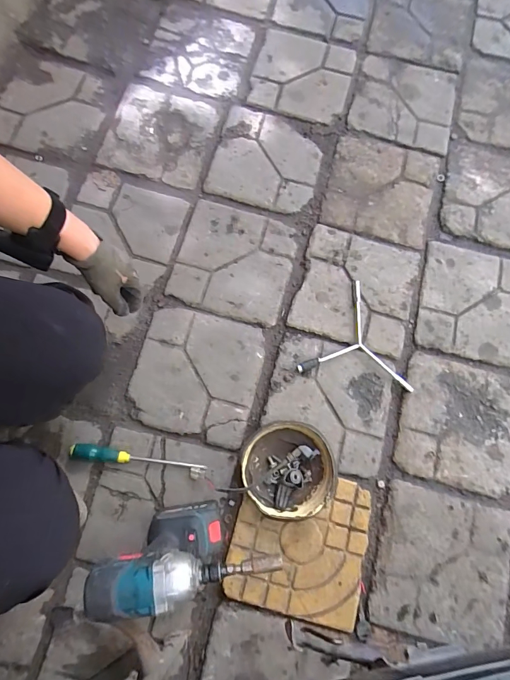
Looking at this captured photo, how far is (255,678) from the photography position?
22.45 inches

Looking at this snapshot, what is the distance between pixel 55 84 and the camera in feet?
2.44

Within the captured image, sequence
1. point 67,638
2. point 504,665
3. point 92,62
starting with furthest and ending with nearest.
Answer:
point 92,62 > point 67,638 > point 504,665

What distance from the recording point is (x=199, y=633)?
60.0 centimetres

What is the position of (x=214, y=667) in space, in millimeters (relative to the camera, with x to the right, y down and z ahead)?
(-66, 539, 574)

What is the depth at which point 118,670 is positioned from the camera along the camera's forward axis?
0.58m

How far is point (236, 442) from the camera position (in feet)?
2.20

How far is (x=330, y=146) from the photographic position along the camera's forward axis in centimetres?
81.8

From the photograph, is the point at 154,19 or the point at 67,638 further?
the point at 154,19

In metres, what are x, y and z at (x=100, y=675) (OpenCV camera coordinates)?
(-0.255, 0.554, 0.575)

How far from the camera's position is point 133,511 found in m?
0.64

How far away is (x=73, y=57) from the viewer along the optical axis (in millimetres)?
759

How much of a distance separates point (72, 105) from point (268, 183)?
1.447ft

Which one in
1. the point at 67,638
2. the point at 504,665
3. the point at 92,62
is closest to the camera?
the point at 504,665

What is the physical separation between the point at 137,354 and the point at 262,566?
0.44 meters

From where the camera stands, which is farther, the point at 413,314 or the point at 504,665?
the point at 413,314

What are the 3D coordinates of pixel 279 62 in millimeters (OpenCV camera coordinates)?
(57, -653, 844)

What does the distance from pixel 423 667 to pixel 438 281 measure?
642 millimetres

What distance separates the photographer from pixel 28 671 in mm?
565

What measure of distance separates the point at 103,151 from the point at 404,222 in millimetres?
667

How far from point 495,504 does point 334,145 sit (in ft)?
2.66

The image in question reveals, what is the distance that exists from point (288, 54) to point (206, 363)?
0.76 m
